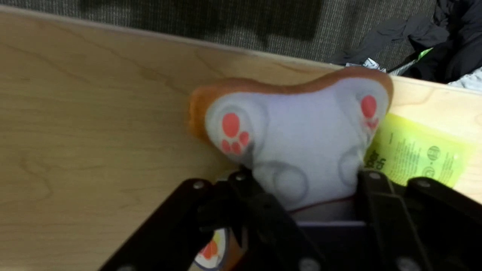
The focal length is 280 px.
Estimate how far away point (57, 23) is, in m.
0.13
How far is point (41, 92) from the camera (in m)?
0.13
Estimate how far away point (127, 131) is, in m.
0.15
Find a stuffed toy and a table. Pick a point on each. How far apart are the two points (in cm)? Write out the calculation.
Stuffed toy: pixel (301, 127), depth ~ 12.8 cm
Table: pixel (93, 131), depth ~ 14.6 cm
Offset across the image ~ 10.6 cm
Depth offset = 14.6 - 12.8 = 1.8 cm
Straight-line distance = sqrt(offset across the image**2 + depth offset**2) = sqrt(10.6**2 + 1.8**2) = 10.8 cm
